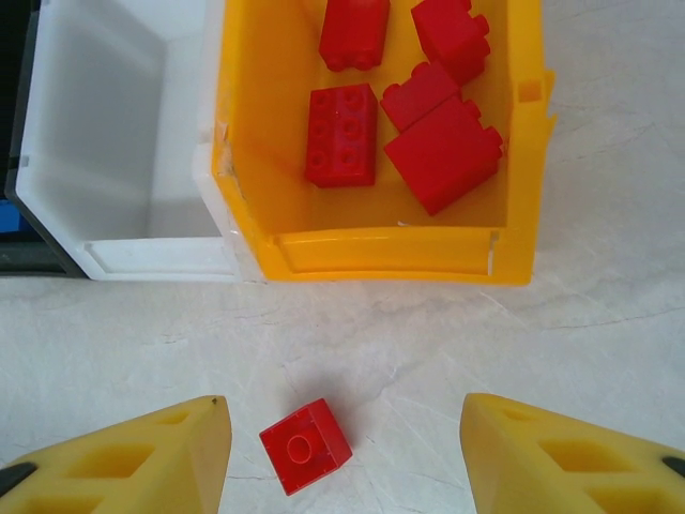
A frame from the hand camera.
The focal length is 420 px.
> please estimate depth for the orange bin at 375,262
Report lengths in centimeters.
around 19 cm
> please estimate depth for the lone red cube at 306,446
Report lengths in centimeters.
around 20 cm
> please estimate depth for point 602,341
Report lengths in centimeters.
around 18 cm
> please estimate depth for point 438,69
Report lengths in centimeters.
around 19 cm
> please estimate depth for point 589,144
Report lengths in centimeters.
around 19 cm
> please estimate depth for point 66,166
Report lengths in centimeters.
around 23 cm
